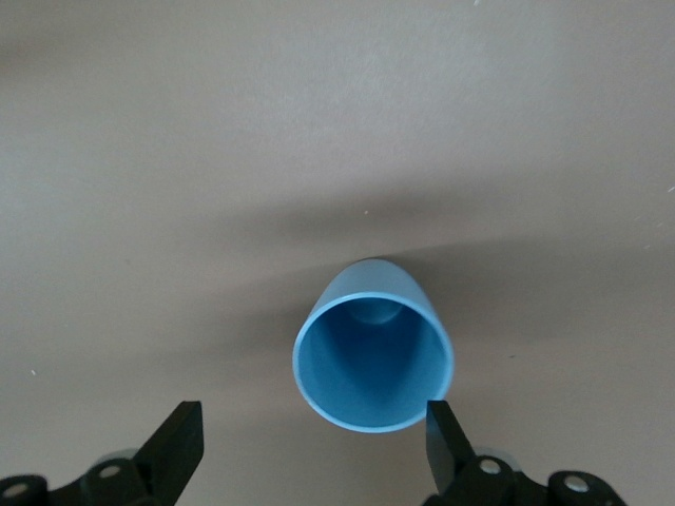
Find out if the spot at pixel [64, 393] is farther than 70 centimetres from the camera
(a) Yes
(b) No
(b) No

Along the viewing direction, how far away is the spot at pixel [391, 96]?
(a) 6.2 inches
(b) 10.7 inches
(b) 10.7 inches

